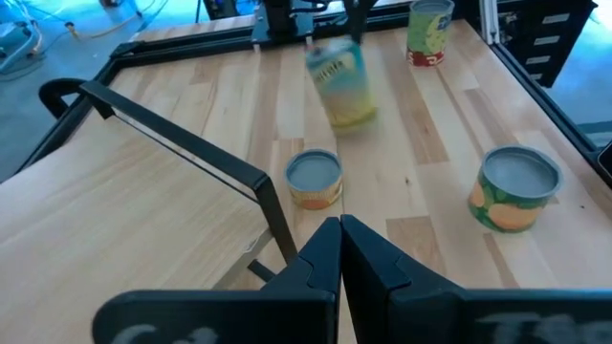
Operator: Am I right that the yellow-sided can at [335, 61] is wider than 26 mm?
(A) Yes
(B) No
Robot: A
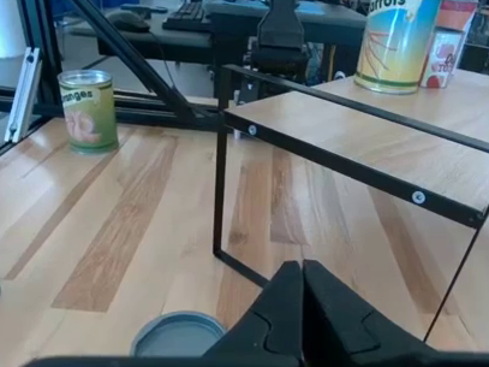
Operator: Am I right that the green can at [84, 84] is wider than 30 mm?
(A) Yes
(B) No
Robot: A
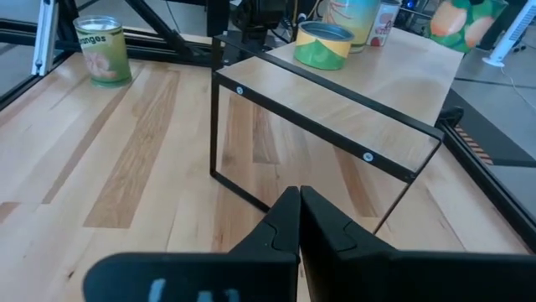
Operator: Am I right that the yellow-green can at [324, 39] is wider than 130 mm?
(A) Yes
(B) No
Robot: B
